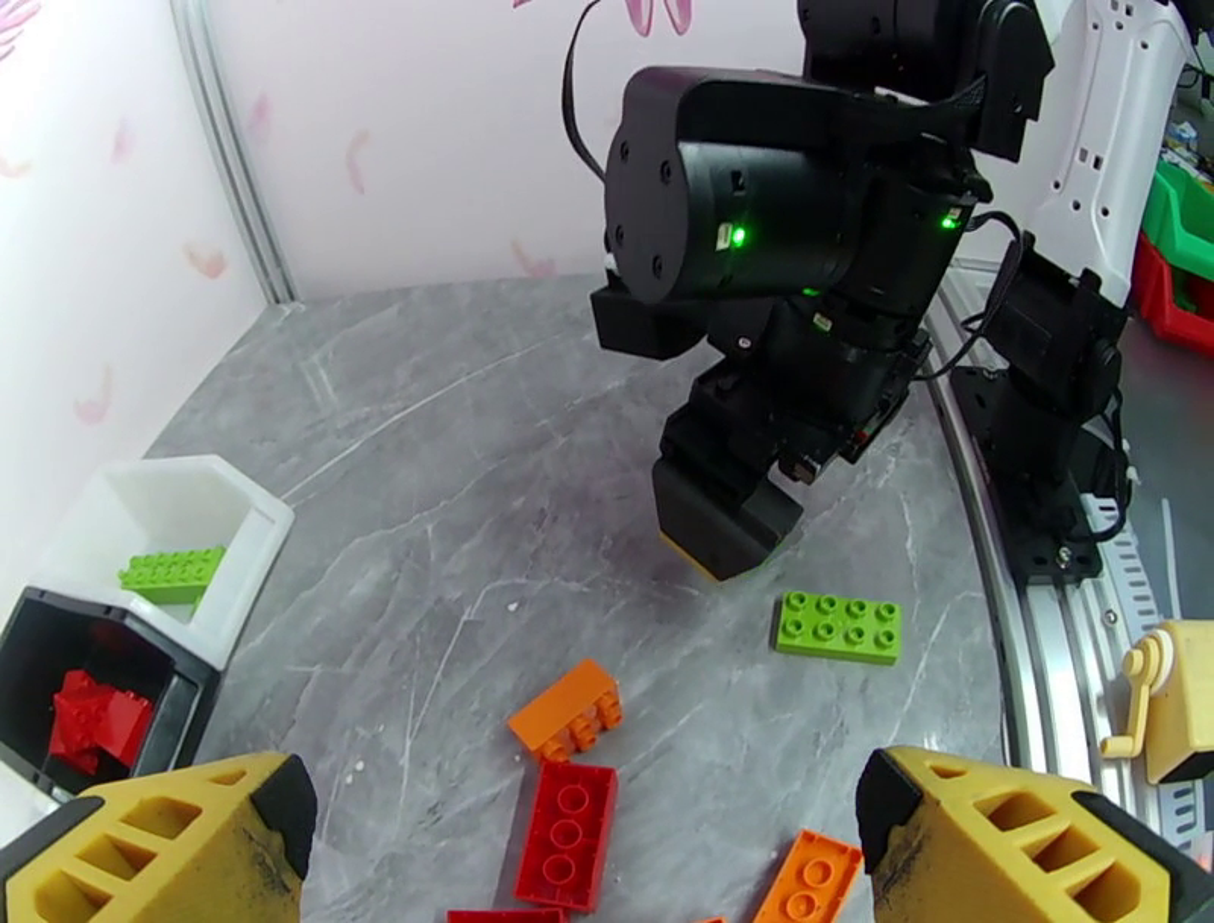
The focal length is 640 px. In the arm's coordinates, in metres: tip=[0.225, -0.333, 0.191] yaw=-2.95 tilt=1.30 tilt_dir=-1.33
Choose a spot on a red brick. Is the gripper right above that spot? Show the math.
Red brick: pixel (566, 828)
Going straight down, the gripper lands at: (659, 917)
Gap right in the picture ≈ -0.036 m
Gap up in the picture ≈ 0.040 m
Picture right, in the arm's axes = (cos(yaw), sin(yaw)) = (cos(-2.95), sin(-2.95)) = (-0.982, -0.190)
Picture up, in the arm's axes = (-sin(yaw), cos(yaw)) = (0.190, -0.982)
Move = gap right * picture right + gap up * picture up = -0.036 * (-0.982, -0.190) + 0.040 * (0.190, -0.982) = (0.043, -0.032) m
Target = tip + move = (0.225, -0.333) + (0.043, -0.032) = (0.268, -0.365) m
Length of the move = sqrt(0.043^2 + (-0.032)^2) = 0.054 m
Lined up (within 0.02 m)? 0.054 >= 0.02, so no
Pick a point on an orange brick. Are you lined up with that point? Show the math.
Orange brick: pixel (566, 709)
Going straight down, the gripper lands at: (659, 917)
Gap right in the picture ≈ -0.034 m
Gap up in the picture ≈ 0.090 m
Picture right, in the arm's axes = (cos(yaw), sin(yaw)) = (cos(-2.95), sin(-2.95)) = (-0.982, -0.190)
Picture up, in the arm's axes = (-sin(yaw), cos(yaw)) = (0.190, -0.982)
Move = gap right * picture right + gap up * picture up = -0.034 * (-0.982, -0.190) + 0.090 * (0.190, -0.982) = (0.050, -0.082) m
Target = tip + move = (0.225, -0.333) + (0.050, -0.082) = (0.275, -0.415) m
Length of the move = sqrt(0.050^2 + (-0.082)^2) = 0.096 m
Lined up (within 0.02 m)? 0.096 >= 0.02, so no
